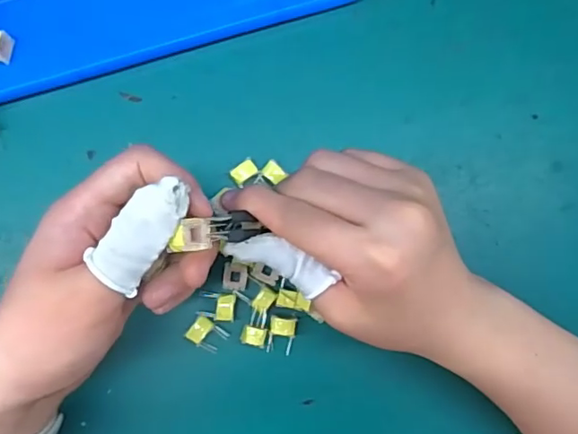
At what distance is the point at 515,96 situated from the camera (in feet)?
1.159

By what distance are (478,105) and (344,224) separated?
0.569 ft

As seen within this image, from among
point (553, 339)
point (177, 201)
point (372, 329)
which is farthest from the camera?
point (553, 339)

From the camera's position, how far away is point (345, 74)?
0.346 m

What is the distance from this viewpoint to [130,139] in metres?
0.340

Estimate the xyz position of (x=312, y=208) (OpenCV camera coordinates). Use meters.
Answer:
(0.010, -0.004, 0.238)

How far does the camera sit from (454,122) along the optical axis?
349 mm

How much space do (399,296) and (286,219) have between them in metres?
0.058

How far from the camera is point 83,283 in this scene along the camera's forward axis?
8.77 inches

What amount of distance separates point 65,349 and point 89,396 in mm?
117

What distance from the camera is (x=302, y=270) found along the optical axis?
251 mm

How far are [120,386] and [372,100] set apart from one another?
235mm

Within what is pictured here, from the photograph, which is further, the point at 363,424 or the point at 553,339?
the point at 363,424

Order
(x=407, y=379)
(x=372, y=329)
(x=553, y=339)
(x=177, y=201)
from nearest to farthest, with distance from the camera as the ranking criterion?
(x=177, y=201)
(x=372, y=329)
(x=553, y=339)
(x=407, y=379)

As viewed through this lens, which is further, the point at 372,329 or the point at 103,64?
the point at 103,64

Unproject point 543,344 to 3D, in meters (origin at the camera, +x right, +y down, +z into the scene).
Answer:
(0.131, 0.066, 0.280)

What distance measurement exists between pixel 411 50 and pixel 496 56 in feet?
0.183

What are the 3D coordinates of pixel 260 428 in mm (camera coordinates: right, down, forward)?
(-17, 128, 331)

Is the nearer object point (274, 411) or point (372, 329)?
point (372, 329)

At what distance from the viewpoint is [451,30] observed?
1.158 ft

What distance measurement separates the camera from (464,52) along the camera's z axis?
352 mm

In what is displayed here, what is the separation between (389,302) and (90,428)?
0.685 feet

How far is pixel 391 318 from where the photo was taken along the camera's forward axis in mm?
241
